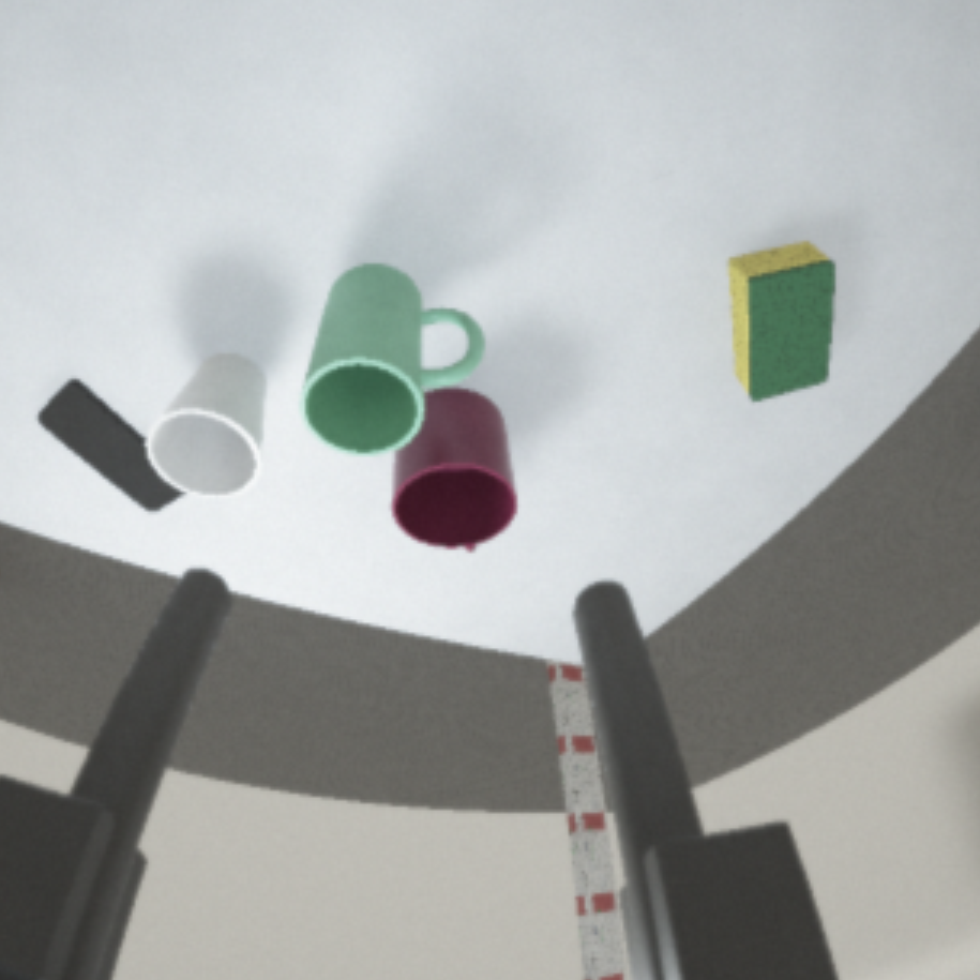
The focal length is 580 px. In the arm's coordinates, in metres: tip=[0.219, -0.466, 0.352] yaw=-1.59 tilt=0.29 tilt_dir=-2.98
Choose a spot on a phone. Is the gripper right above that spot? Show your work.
Phone: at (107, 445)
Going straight down, the gripper lands at: (412, 197)
Error right in the picture ≈ -0.268 m
Error up in the picture ≈ -0.185 m
Picture right, in the arm's axes = (cos(yaw), sin(yaw)) = (cos(-1.59), sin(-1.59)) = (-0.019, -1.000)
Picture up, in the arm's axes = (-sin(yaw), cos(yaw)) = (1.000, -0.019)
Move = error right * picture right + error up * picture up = -0.268 * (-0.019, -1.000) + (-0.185) * (1.000, -0.019) = (-0.180, 0.272) m
New position = tip + move = (0.219, -0.466) + (-0.180, 0.272) = (0.039, -0.194) m
Distance to move = sqrt((-0.180)^2 + 0.272^2) = 0.326 m
Lined up (within 0.02 m)? 0.326 >= 0.02, so no
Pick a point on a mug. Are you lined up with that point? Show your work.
Mug: at (387, 338)
Going straight down, the gripper lands at: (412, 197)
Error right in the picture ≈ -0.012 m
Error up in the picture ≈ -0.048 m
Picture right, in the arm's axes = (cos(yaw), sin(yaw)) = (cos(-1.59), sin(-1.59)) = (-0.019, -1.000)
Picture up, in the arm's axes = (-sin(yaw), cos(yaw)) = (1.000, -0.019)
Move = error right * picture right + error up * picture up = -0.012 * (-0.019, -1.000) + (-0.048) * (1.000, -0.019) = (-0.048, 0.013) m
New position = tip + move = (0.219, -0.466) + (-0.048, 0.013) = (0.171, -0.453) m
Distance to move = sqrt((-0.048)^2 + 0.013^2) = 0.050 m
Lined up (within 0.02 m)? 0.050 >= 0.02, so no
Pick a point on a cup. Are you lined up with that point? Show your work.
Cup: at (213, 445)
Going straight down, the gripper lands at: (412, 197)
Error right in the picture ≈ -0.152 m
Error up in the picture ≈ -0.164 m
Picture right, in the arm's axes = (cos(yaw), sin(yaw)) = (cos(-1.59), sin(-1.59)) = (-0.019, -1.000)
Picture up, in the arm's axes = (-sin(yaw), cos(yaw)) = (1.000, -0.019)
Move = error right * picture right + error up * picture up = -0.152 * (-0.019, -1.000) + (-0.164) * (1.000, -0.019) = (-0.161, 0.155) m
New position = tip + move = (0.219, -0.466) + (-0.161, 0.155) = (0.058, -0.311) m
Distance to move = sqrt((-0.161)^2 + 0.155^2) = 0.223 m
Lined up (within 0.02 m)? 0.223 >= 0.02, so no
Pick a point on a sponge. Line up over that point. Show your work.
Sponge: at (782, 319)
Going straight down, the gripper lands at: (412, 197)
Error right in the picture ≈ 0.251 m
Error up in the picture ≈ -0.054 m
Picture right, in the arm's axes = (cos(yaw), sin(yaw)) = (cos(-1.59), sin(-1.59)) = (-0.019, -1.000)
Picture up, in the arm's axes = (-sin(yaw), cos(yaw)) = (1.000, -0.019)
Move = error right * picture right + error up * picture up = 0.251 * (-0.019, -1.000) + (-0.054) * (1.000, -0.019) = (-0.059, -0.250) m
New position = tip + move = (0.219, -0.466) + (-0.059, -0.250) = (0.160, -0.716) m
Distance to move = sqrt((-0.059)^2 + (-0.250)^2) = 0.257 m
Lined up to begin with (within 0.02 m)? 0.257 >= 0.02, so no
